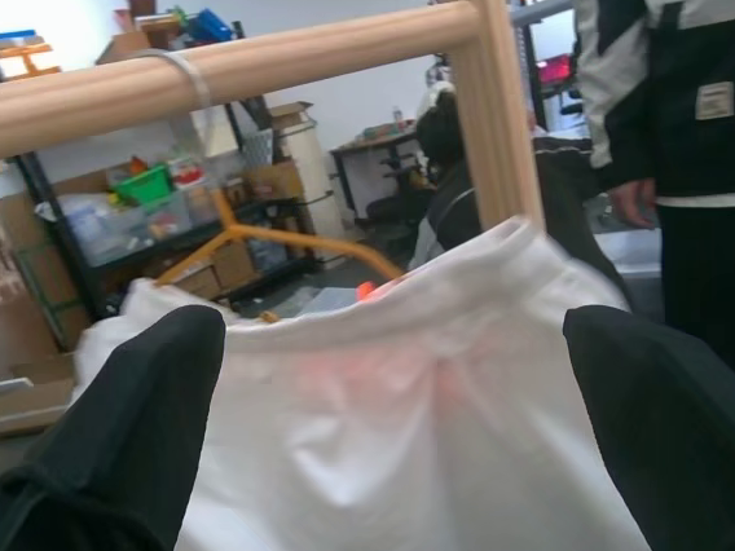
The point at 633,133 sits 0.830 m from the camera.
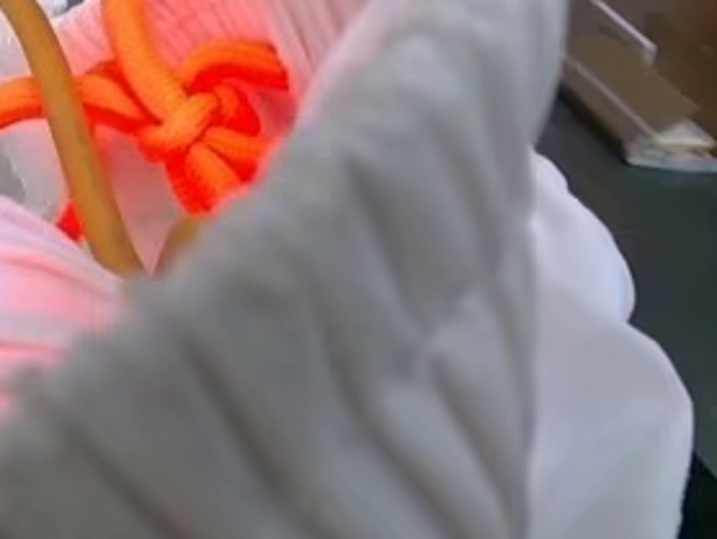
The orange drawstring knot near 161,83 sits 0.093 m from the camera.
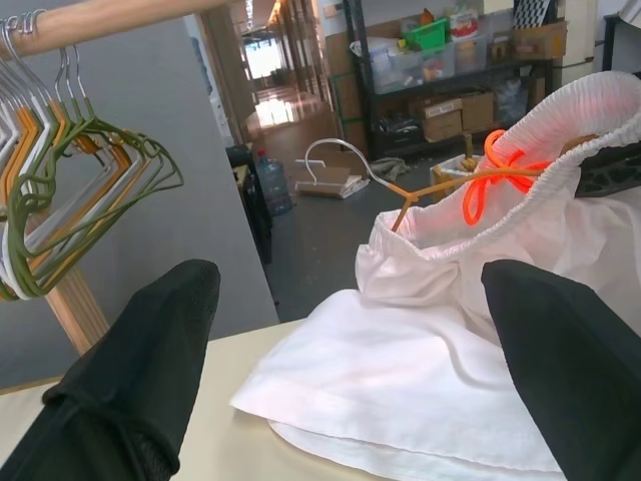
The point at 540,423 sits 0.080 m from the camera.
